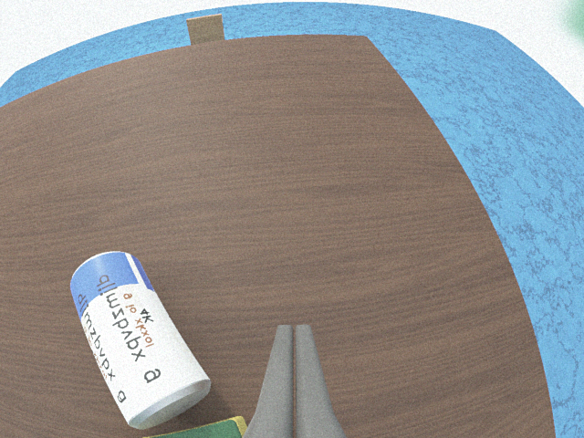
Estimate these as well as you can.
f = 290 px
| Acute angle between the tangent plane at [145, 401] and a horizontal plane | 3° |
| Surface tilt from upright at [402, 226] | 90° |
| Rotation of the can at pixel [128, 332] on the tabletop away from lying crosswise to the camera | 51° |
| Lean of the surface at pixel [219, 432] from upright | 90° |
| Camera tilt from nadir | 34° |
